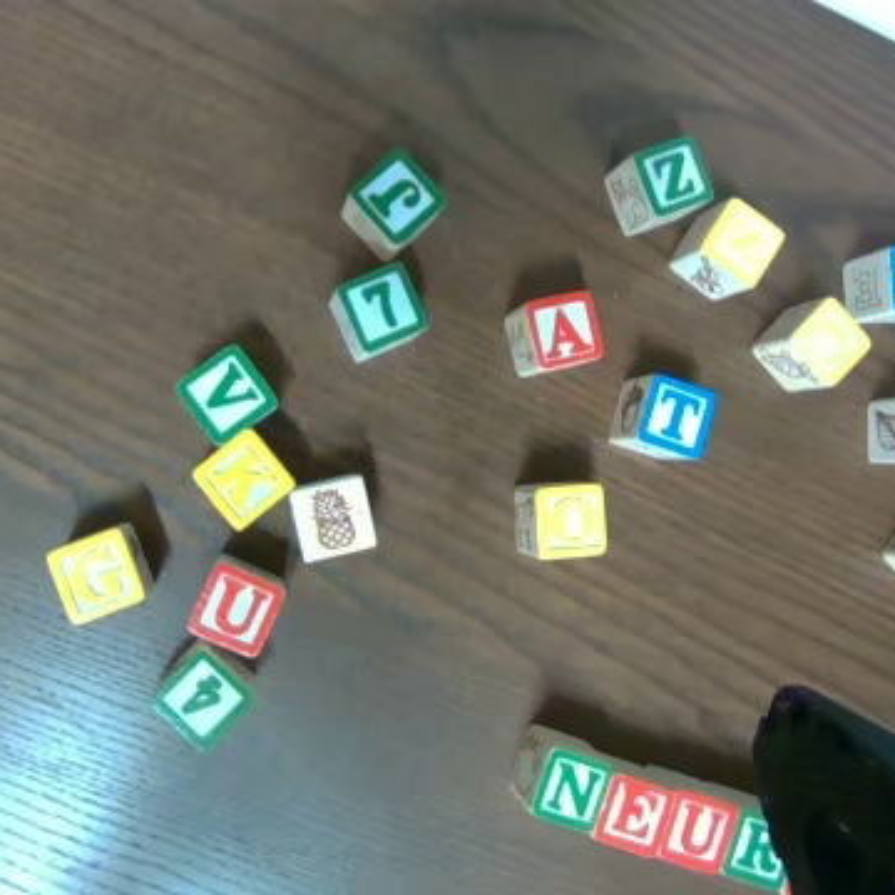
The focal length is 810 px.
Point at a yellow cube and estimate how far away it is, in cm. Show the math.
Pixel: (242, 476)
Edges: (219, 448), (267, 509)
Size in the image = √((267 − 219)² + (509 − 448)²) = 78 px
Actual size ≈ 3.0 cm
Depth = focal length × actual size ÷ size in the image = 810 × 3.0 ÷ 78 = 31.2 cm
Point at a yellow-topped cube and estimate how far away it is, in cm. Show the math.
Pixel: (734, 239)
Edges: (695, 226), (763, 277)
Size in the image = √((763 − 695)² + (277 − 226)²) = 85 px
Actual size ≈ 3.7 cm
Depth = focal length × actual size ÷ size in the image = 810 × 3.7 ÷ 85 = 35.3 cm
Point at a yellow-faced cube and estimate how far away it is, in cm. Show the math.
Pixel: (563, 533)
Edges: (515, 524), (604, 520)
Size in the image = √((604 − 515)² + (524 − 520)²) = 89 px
Actual size ≈ 3.7 cm
Depth = focal length × actual size ÷ size in the image = 810 × 3.7 ÷ 89 = 33.7 cm
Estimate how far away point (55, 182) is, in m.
0.343
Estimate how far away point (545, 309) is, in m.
0.337
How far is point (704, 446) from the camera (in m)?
0.378
